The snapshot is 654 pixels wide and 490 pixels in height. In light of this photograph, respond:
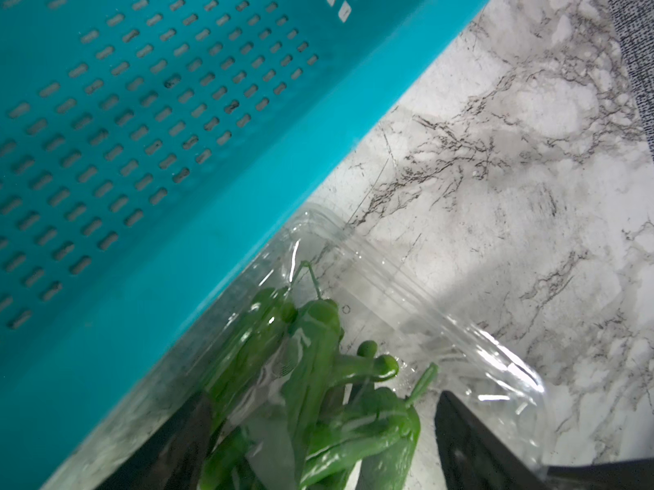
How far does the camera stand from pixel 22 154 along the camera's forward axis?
4.37 inches

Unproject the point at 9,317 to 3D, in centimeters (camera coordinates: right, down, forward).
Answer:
(-13.1, 2.8, 10.6)

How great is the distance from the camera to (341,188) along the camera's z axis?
0.539 ft

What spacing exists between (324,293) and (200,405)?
0.085 metres

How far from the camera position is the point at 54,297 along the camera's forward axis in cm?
11.2

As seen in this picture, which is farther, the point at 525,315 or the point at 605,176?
the point at 605,176

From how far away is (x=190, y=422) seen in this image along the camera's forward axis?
0.077 meters

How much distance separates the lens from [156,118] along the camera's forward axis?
131 mm

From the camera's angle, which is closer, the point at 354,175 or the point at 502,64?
the point at 354,175

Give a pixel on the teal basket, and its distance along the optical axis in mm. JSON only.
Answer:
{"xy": [85, 170], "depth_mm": 119}

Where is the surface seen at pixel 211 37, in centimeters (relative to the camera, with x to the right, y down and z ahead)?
(-6.1, -10.2, 14.3)

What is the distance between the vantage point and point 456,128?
0.205 meters

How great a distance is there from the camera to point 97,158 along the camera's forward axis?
12.1 cm

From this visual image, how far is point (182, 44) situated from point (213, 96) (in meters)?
0.027

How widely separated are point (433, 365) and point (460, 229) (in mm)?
89

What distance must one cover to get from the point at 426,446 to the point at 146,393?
0.170 m

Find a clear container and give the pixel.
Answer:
(403, 288)

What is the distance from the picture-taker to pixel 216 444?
10.0cm

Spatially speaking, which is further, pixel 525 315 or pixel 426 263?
pixel 525 315
